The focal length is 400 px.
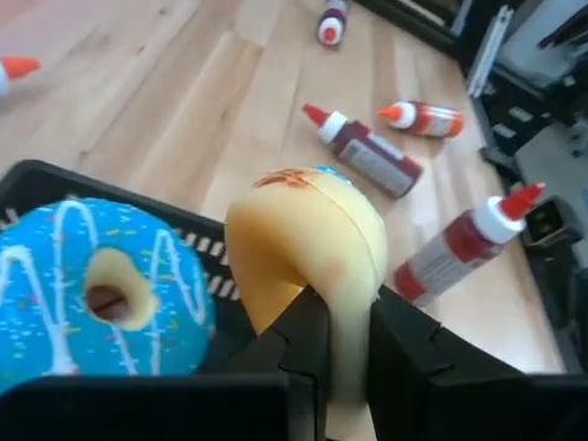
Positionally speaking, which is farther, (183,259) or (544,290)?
(544,290)

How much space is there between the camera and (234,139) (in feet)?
1.068

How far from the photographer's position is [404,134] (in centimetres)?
45.7

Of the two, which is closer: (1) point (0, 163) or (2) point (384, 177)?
(1) point (0, 163)

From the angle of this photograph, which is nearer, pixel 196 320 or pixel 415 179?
pixel 196 320

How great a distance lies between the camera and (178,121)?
1.021ft

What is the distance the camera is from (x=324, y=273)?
0.289 feet

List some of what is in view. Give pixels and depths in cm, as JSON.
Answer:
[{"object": "blue-frosted donut", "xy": [86, 300], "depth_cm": 14.1}]

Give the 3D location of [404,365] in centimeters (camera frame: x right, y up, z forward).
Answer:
(1.8, -2.4, 6.5)

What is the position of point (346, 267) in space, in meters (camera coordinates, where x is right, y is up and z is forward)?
(0.012, -0.010, 0.087)

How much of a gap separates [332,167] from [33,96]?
0.229 metres

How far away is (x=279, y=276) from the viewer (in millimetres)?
104

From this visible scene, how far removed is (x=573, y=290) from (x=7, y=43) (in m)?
0.509

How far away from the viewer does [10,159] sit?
0.233 meters

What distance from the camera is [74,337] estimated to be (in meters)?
0.131

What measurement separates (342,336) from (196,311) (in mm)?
90

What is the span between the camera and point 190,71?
35.6cm

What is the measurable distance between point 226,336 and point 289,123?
0.228 metres
